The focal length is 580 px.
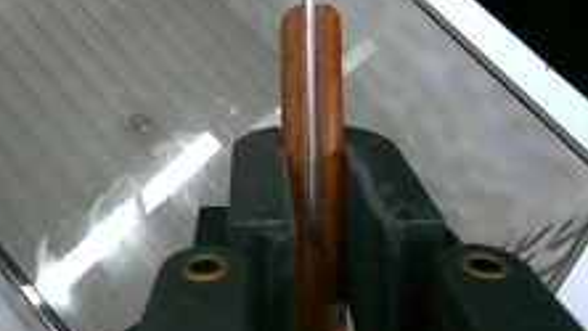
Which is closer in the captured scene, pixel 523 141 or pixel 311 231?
pixel 311 231

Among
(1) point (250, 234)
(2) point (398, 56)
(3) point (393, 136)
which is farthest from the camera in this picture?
(3) point (393, 136)

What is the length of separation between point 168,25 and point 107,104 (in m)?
0.049

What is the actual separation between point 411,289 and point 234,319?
26mm

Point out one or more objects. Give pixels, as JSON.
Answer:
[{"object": "knife", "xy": [311, 215]}]

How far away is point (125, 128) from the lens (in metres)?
0.222

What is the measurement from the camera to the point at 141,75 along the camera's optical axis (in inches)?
9.22

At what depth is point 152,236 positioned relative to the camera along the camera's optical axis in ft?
0.681

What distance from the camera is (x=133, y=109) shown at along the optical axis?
22.6 cm

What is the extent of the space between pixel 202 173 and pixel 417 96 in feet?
0.290

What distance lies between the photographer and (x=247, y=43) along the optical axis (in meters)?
0.258

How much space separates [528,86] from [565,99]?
2.3cm

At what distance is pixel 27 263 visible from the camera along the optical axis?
0.190 m

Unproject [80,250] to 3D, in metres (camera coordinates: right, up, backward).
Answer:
(-0.074, -0.029, -0.198)

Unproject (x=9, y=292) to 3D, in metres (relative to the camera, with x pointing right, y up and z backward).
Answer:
(-0.092, -0.041, -0.183)

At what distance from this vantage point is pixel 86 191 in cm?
20.7

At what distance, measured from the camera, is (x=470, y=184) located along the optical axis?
0.230 meters

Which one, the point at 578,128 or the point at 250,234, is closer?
the point at 250,234
